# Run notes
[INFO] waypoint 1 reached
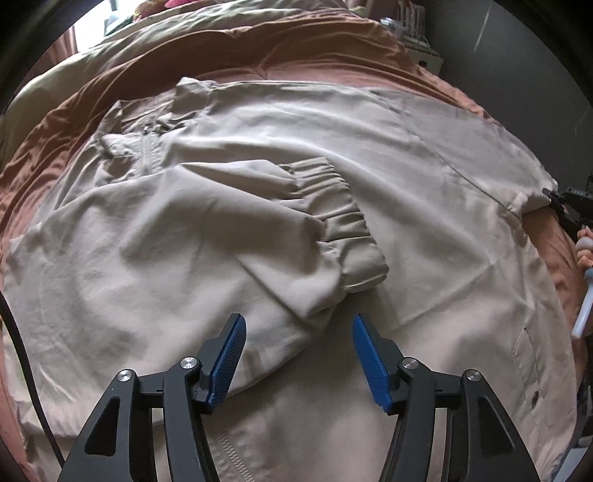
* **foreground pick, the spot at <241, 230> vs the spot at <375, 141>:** The spot at <241, 230>.
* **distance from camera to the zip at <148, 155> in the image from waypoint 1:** 21 centimeters.
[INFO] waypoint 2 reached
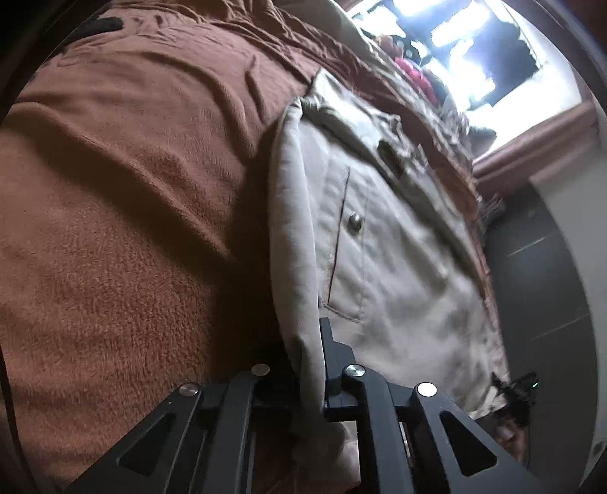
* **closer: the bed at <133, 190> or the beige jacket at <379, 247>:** The bed.
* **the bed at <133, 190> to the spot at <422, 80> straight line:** 189 centimeters.
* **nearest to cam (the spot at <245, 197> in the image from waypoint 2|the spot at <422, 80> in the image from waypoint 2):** The spot at <245, 197> in the image from waypoint 2.
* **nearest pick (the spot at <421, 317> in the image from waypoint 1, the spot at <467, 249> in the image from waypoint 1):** The spot at <421, 317> in the image from waypoint 1.
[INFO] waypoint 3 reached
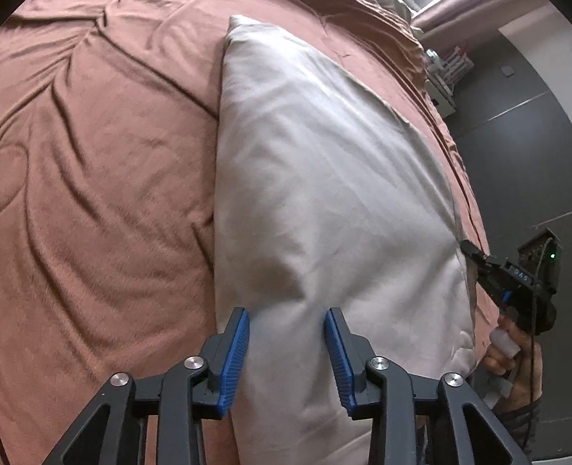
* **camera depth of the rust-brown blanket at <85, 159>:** 12 centimeters.
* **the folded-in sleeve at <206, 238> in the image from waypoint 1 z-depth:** 15 centimeters.
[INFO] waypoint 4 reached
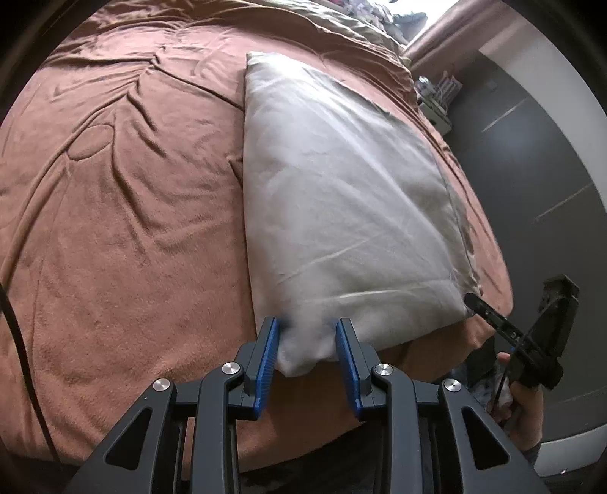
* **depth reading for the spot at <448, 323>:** 19 centimeters.
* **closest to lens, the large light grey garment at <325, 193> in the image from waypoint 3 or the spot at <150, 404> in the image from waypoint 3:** The spot at <150, 404> in the image from waypoint 3.
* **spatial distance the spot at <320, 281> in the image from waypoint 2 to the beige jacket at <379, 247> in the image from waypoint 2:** 9 centimeters.
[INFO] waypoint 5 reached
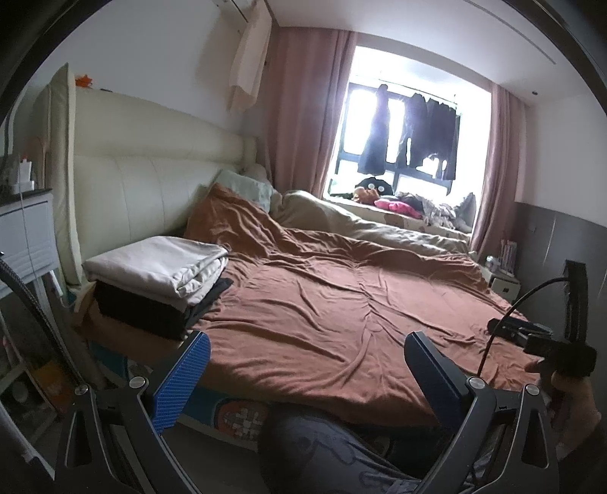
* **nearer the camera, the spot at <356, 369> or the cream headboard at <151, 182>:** The spot at <356, 369>.
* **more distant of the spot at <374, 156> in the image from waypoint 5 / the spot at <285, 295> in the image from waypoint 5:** The spot at <374, 156> in the image from waypoint 5.
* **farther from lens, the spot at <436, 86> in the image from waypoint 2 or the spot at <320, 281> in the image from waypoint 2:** The spot at <436, 86> in the image from waypoint 2.
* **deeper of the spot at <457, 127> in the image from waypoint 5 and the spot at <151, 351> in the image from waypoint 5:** The spot at <457, 127> in the image from waypoint 5.
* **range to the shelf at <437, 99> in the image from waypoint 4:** 114 centimeters.
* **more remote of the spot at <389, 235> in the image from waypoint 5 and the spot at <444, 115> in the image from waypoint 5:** The spot at <444, 115> in the image from waypoint 5.
